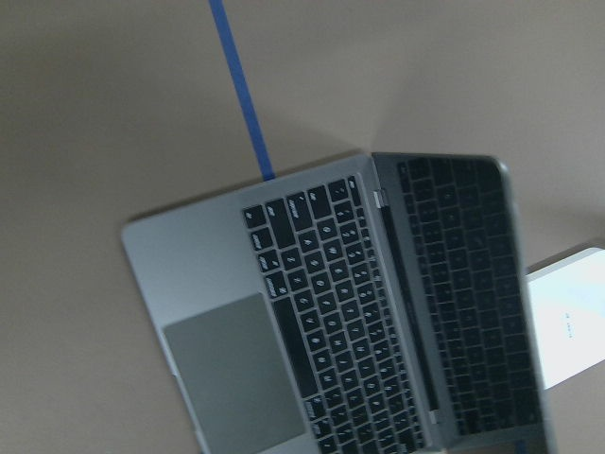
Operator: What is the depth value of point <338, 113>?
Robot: I'd say 37.1cm.
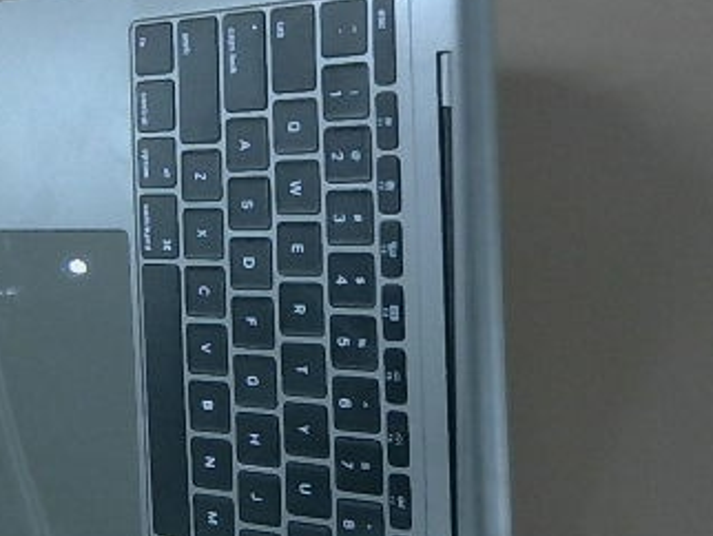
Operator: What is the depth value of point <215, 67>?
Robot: I'd say 27.0cm.
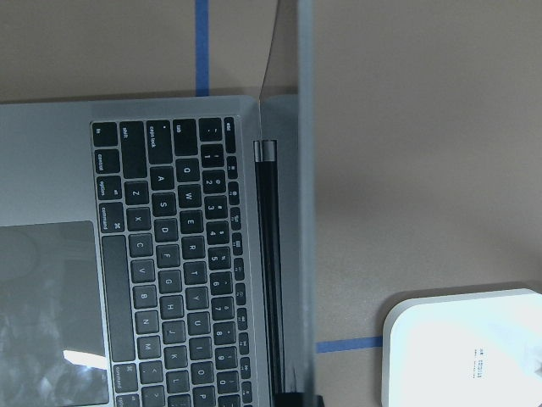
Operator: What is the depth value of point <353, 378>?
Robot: I'd say 35.3cm.
